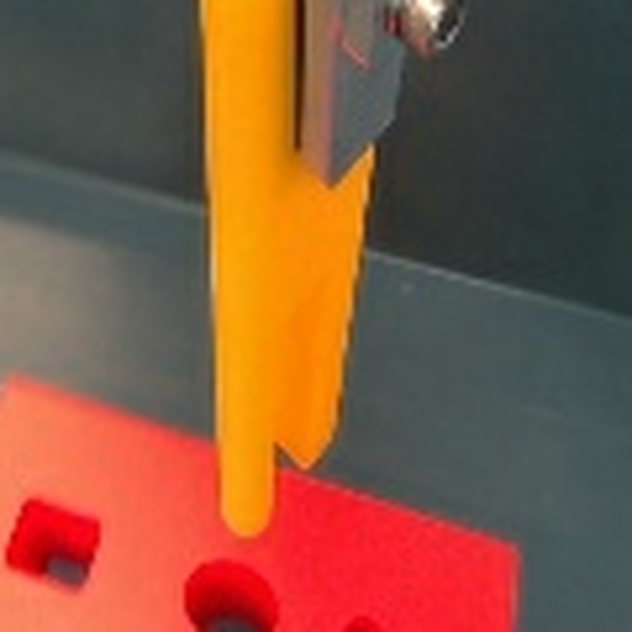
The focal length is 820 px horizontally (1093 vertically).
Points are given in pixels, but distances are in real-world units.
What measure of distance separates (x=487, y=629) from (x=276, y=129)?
0.758ft

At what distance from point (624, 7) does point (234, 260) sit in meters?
0.283

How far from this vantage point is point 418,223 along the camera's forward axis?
459 mm

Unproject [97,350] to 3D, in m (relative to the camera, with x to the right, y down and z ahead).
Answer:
(-0.116, 0.014, 0.430)

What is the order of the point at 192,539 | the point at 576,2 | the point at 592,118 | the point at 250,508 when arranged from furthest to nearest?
the point at 592,118, the point at 576,2, the point at 192,539, the point at 250,508

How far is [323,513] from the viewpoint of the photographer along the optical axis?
34.8 cm

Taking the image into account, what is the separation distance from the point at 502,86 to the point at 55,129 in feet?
0.824

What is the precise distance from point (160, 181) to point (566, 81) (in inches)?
8.86

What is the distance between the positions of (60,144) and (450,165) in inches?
8.82

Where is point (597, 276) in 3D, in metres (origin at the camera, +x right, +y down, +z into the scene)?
(0.151, -0.017, 0.455)

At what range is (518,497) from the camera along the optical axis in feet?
1.356

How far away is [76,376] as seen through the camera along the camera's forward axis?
1.385 ft

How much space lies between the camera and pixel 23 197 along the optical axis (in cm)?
47.2

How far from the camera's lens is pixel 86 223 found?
1.531 ft

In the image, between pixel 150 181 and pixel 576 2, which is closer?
pixel 576 2

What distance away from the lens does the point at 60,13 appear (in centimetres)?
42.2

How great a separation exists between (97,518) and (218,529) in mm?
51

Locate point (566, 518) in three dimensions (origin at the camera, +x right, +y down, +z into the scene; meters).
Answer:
(0.120, 0.073, 0.410)

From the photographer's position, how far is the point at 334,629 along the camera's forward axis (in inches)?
12.91

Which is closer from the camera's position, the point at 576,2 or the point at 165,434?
the point at 165,434

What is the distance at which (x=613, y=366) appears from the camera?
45.0 centimetres

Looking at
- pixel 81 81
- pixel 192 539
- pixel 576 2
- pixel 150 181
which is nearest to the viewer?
pixel 192 539

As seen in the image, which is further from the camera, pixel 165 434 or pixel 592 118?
pixel 592 118
